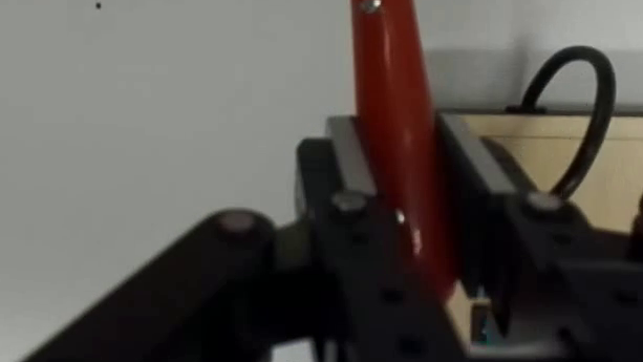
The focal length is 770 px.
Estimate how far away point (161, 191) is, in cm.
28.2
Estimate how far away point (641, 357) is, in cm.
8.7
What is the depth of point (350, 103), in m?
0.274
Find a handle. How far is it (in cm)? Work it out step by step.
Position in the image: (393, 100)
Opposite edges: (360, 123), (433, 112)
Size in pixels = sqrt((433 - 360)^2 + (123 - 112)^2) = 74 px
True size: about 1.5 cm
Distance = focal length * true size / size in pixels = 770 * 1.5 / 74 = 15.6 cm
